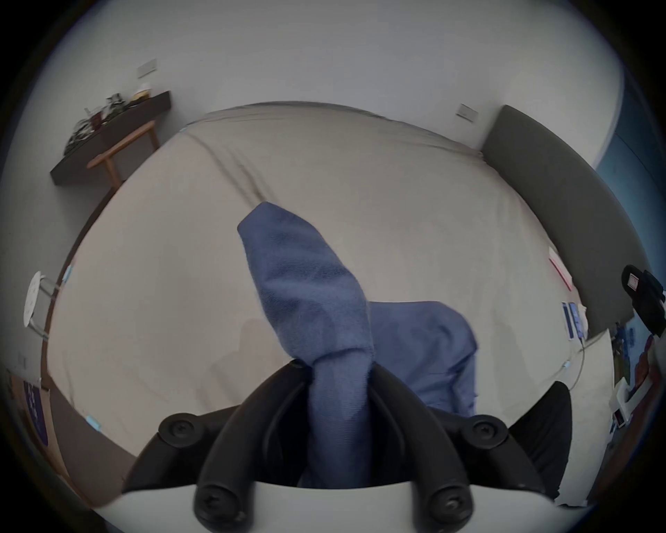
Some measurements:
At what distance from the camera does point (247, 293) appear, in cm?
27.9
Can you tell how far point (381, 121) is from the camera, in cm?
92.4
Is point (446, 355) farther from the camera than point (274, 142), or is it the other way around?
point (274, 142)
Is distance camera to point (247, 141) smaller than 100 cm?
Yep
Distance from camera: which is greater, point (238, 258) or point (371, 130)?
point (371, 130)
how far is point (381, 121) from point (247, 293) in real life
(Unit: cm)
117.2
